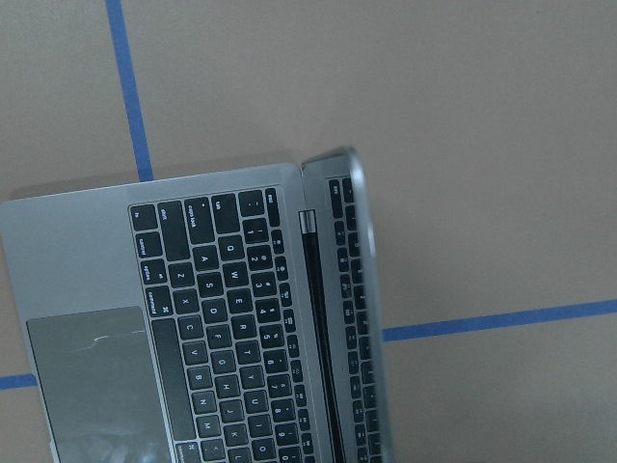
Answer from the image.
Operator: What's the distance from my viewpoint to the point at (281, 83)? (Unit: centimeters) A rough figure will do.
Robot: 30
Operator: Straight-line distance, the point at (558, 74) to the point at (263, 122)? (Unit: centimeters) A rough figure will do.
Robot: 20
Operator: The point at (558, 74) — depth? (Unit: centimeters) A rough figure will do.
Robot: 30
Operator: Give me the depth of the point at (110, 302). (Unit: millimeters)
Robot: 310
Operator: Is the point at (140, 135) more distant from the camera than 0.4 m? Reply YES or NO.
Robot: NO
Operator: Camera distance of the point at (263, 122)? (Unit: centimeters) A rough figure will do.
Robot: 31
